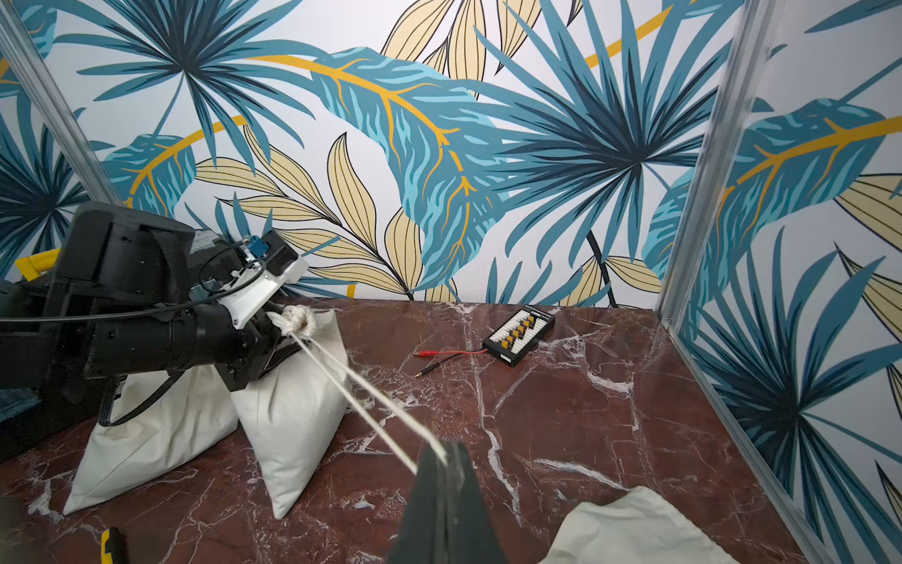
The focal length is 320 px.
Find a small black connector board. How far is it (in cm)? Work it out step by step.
Pixel: (518, 335)
Edge pixels: (507, 320), (533, 347)
Apparent size = sqrt((533 - 507)^2 + (347 - 320)^2) = 37 px
Actual size: about 6.9 cm
Depth = focal length * actual size / apparent size = 320 * 6.9 / 37 = 59.7 cm
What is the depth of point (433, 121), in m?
0.571
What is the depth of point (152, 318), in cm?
26.1
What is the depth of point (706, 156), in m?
0.513
